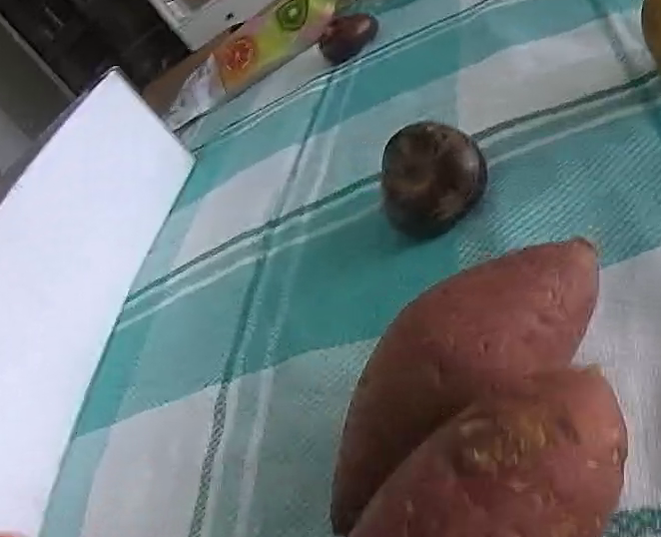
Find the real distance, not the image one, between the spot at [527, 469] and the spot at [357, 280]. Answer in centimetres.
13.9
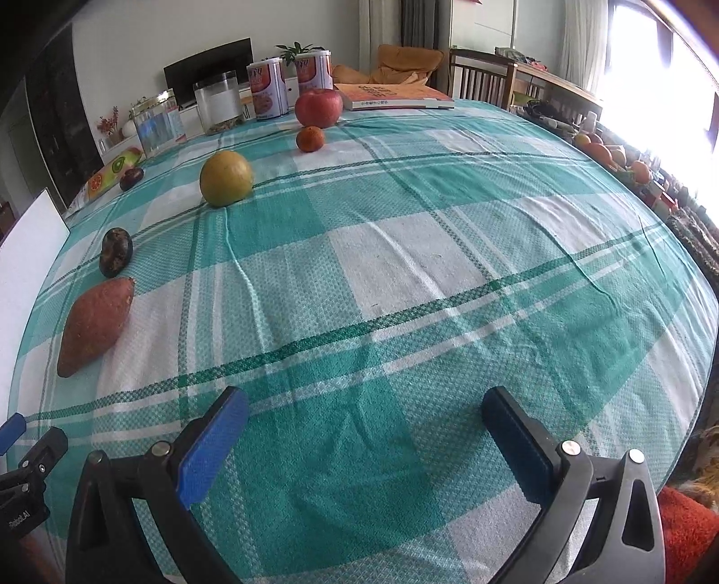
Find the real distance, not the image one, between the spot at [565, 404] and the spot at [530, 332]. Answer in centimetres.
4.4
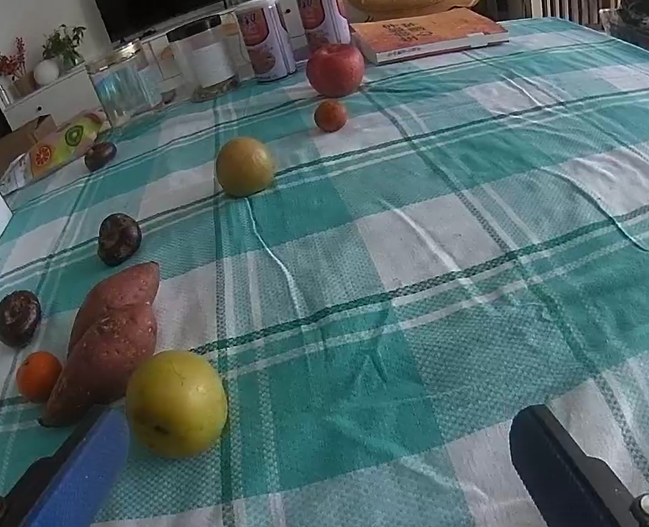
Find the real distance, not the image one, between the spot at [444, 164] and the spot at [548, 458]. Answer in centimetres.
29.3
